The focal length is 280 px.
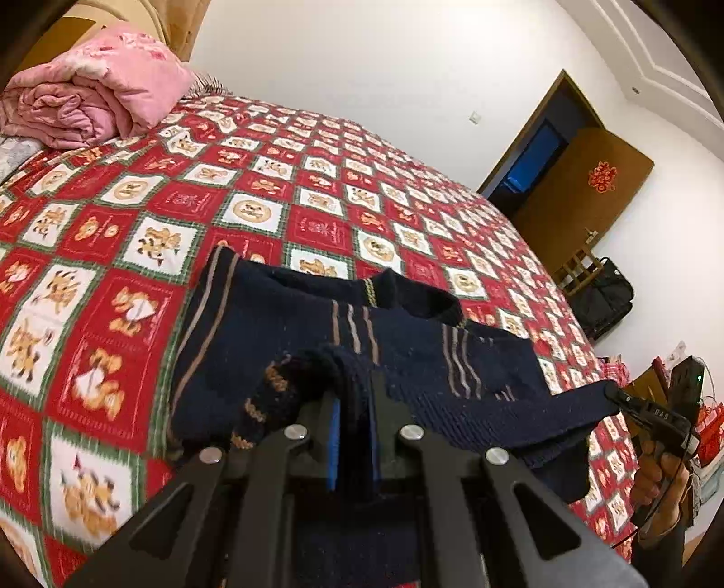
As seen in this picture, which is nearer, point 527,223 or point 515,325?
point 515,325

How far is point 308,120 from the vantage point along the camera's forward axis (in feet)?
2.786

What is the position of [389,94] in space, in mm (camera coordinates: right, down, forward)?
(243, -1457, 1458)

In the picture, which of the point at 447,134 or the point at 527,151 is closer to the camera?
the point at 447,134

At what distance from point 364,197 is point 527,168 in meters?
4.391

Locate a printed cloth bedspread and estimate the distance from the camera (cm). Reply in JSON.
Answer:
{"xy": [136, 217], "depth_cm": 24.2}

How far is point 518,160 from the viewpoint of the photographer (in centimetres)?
329.7

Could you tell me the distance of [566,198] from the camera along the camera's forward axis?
1975mm

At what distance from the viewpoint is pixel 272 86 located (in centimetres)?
126.8

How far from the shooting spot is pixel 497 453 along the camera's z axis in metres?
0.062

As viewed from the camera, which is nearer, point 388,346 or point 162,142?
point 388,346

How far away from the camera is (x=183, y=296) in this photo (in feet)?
0.740

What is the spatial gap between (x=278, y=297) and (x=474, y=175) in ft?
7.919

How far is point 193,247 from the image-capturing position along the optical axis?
0.263 metres

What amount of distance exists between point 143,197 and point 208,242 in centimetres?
13.3

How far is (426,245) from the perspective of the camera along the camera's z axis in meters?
0.530

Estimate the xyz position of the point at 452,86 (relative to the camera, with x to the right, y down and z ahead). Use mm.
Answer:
(718, -1610, 1426)

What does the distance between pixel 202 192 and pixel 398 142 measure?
187.1cm
